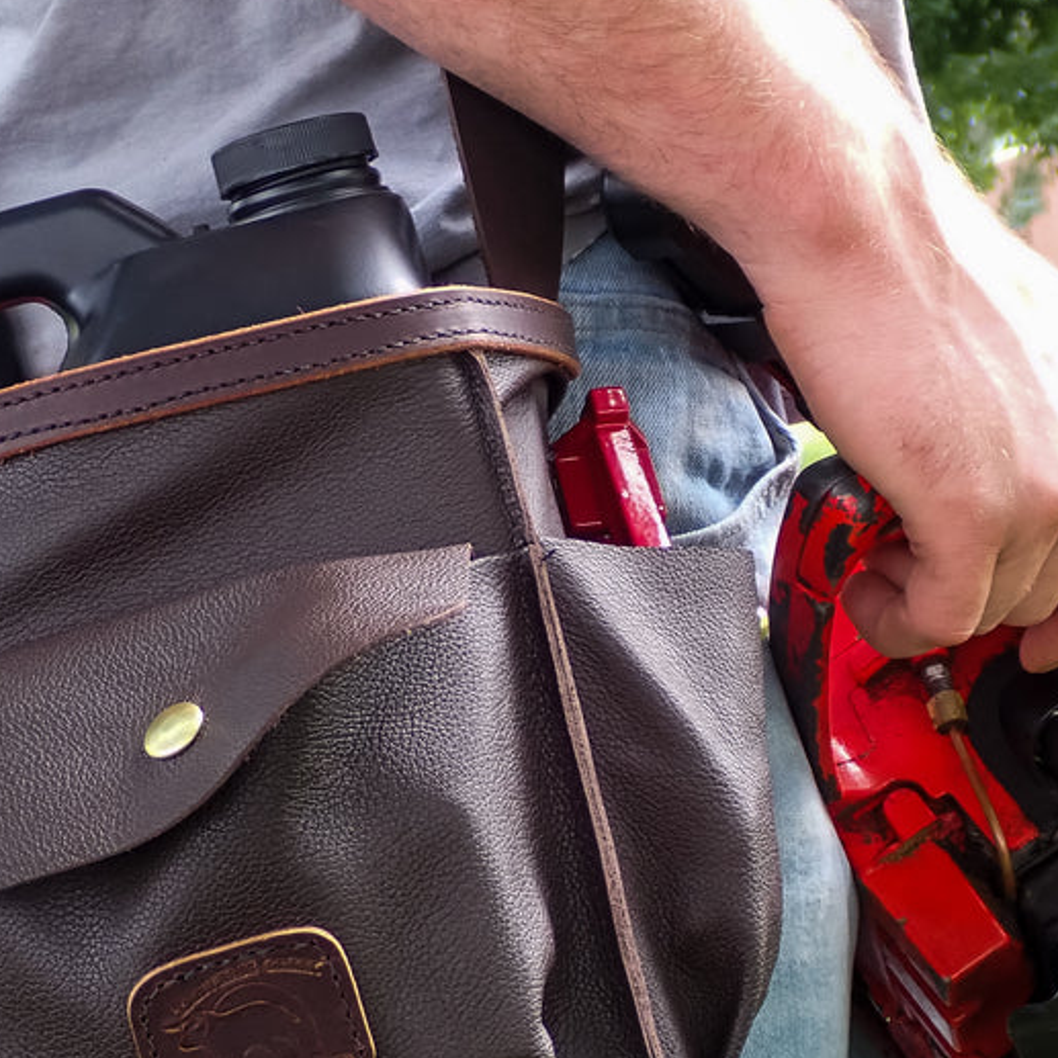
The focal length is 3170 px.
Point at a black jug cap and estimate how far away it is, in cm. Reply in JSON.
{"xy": [291, 152], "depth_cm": 95.8}
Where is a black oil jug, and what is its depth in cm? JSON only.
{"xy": [134, 269], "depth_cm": 95.1}
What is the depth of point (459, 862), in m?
0.895
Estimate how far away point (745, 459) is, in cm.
109.5
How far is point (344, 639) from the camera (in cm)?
89.1
